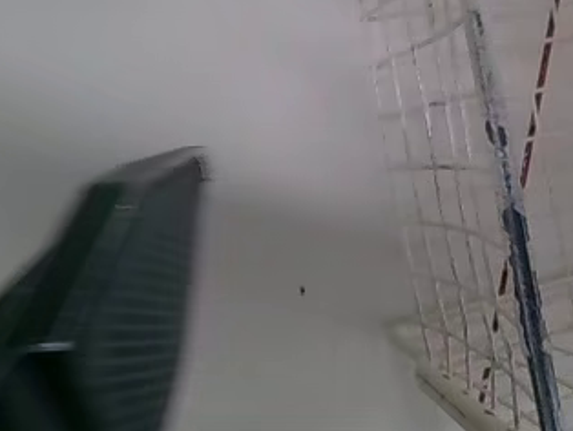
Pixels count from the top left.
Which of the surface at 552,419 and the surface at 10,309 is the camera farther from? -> the surface at 552,419
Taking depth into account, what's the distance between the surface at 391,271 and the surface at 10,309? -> about 149 mm
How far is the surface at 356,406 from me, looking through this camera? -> about 207 mm
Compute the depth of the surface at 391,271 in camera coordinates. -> about 208 mm
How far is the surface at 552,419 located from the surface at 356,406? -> about 108 mm
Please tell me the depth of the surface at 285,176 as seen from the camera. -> about 204 mm
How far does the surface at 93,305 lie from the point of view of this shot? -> about 71 mm
